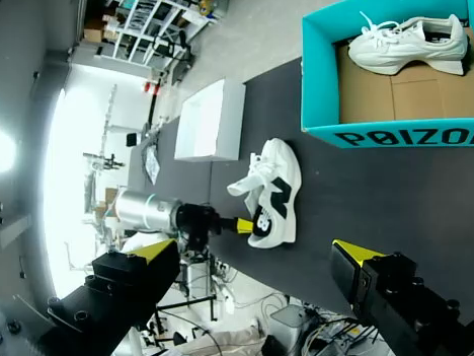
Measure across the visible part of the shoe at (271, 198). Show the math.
Physical size ≈ 24.7 cm
Edges: (254, 154), (288, 241)
Apparent size = √((288 − 254)² + (241 − 154)²) = 93 px
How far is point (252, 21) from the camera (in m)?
2.171
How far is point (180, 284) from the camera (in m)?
1.989
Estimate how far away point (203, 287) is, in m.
2.019
